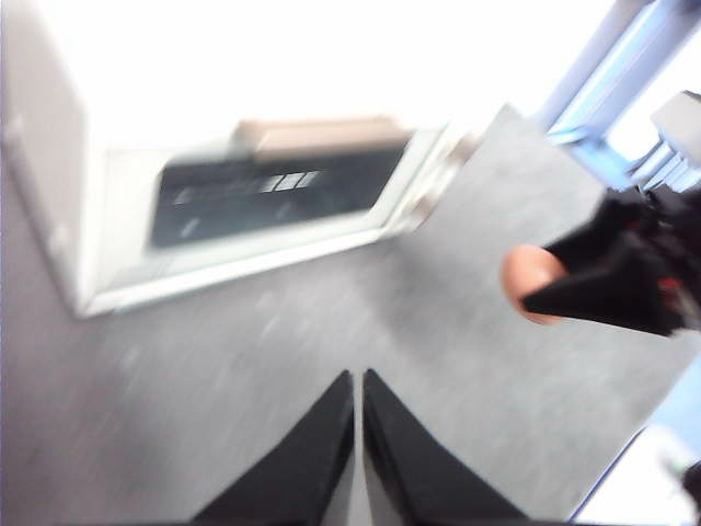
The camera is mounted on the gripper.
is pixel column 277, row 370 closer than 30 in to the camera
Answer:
yes
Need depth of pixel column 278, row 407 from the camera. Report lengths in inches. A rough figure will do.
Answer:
It's about 16 in away.
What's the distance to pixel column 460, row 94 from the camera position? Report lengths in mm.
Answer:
It's roughly 427 mm from the lens.
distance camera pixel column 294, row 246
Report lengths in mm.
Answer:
That's 466 mm.
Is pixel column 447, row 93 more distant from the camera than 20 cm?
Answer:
yes
